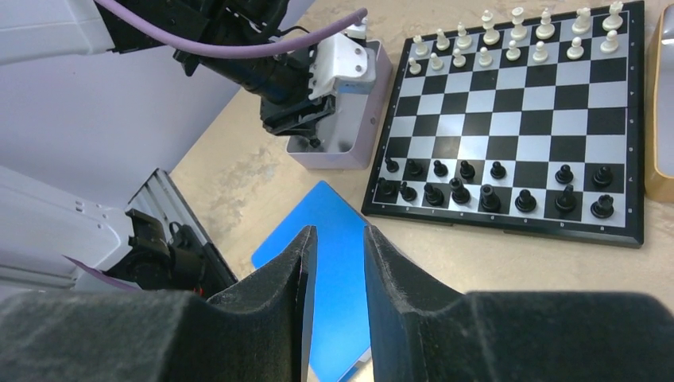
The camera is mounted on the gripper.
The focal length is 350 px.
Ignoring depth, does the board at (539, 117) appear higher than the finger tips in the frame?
Yes.
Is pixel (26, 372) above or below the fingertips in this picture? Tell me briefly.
In the picture, pixel (26, 372) is below the fingertips.
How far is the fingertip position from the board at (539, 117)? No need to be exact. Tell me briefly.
The board at (539, 117) is 33 cm away.
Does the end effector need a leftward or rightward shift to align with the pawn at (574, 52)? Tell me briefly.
Hmm, right.
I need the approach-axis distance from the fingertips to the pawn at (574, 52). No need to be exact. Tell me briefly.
29 cm in the pointing direction.
